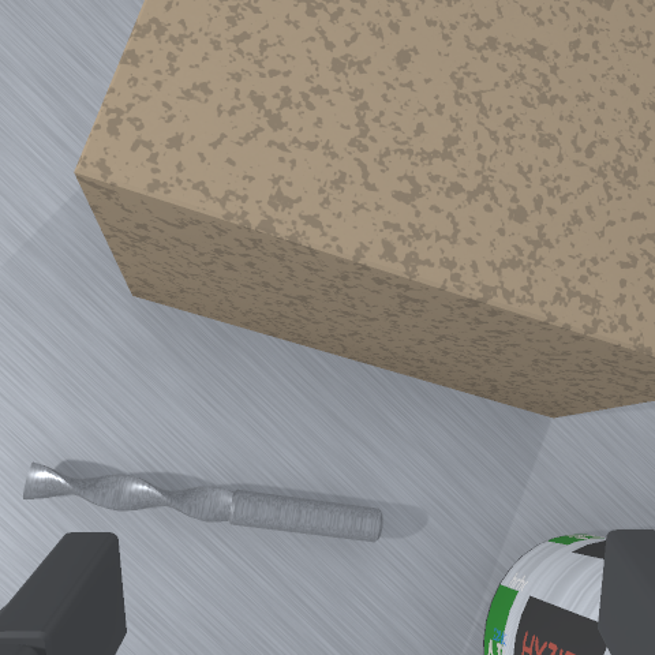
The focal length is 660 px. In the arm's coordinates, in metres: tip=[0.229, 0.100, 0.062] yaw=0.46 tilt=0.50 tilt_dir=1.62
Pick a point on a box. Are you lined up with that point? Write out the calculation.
Box: pixel (449, 186)
Spot straight below the gripper: (289, 528)
Error right in the picture ≈ 0.024 m
Error up in the picture ≈ 0.080 m
Picture right, in the arm's axes = (cos(yaw), sin(yaw)) = (cos(0.46), sin(0.46)) = (0.896, 0.444)
Picture up, in the arm's axes = (-sin(yaw), cos(yaw)) = (-0.444, 0.896)
Move = error right * picture right + error up * picture up = 0.024 * (0.896, 0.444) + 0.080 * (-0.444, 0.896) = (-0.014, 0.082) m
New position = tip + move = (0.229, 0.100) + (-0.014, 0.082) = (0.215, 0.182) m
Distance to move = sqrt((-0.014)^2 + 0.082^2) = 0.083 m
Lined up (within 0.02 m)? 0.083 >= 0.02, so no
